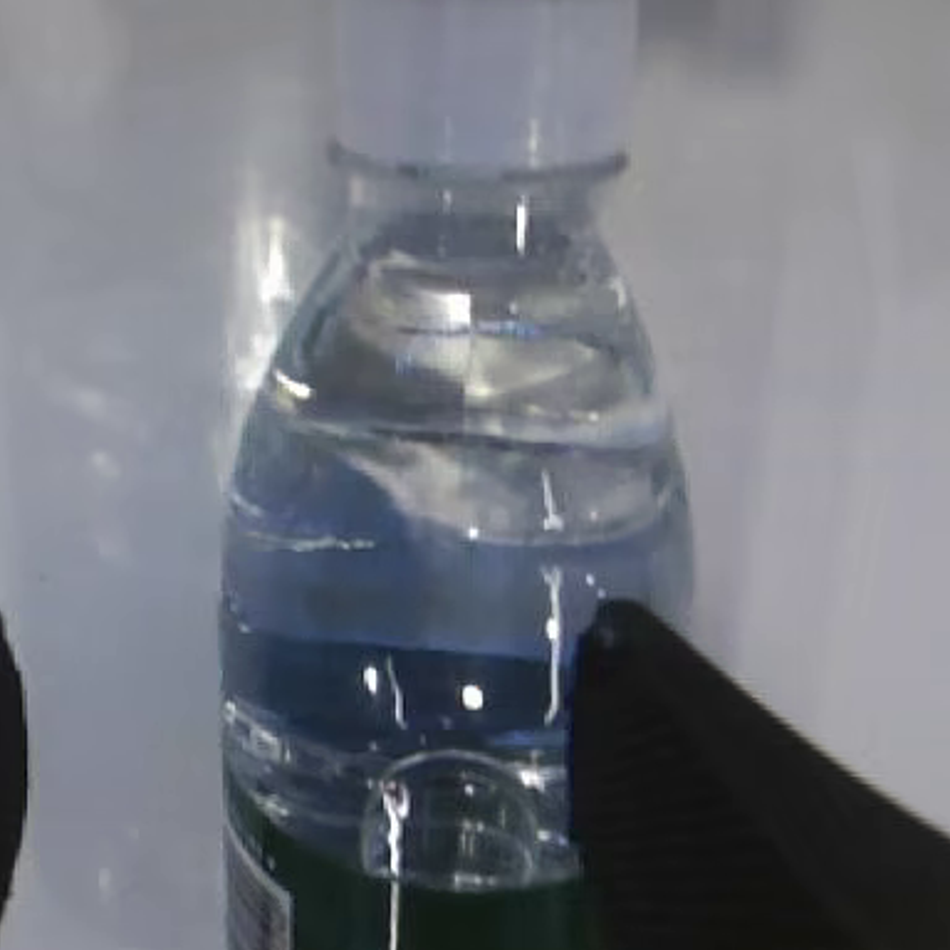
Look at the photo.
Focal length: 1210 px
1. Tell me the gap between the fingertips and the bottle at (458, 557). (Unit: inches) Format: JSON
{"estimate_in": 1.2}
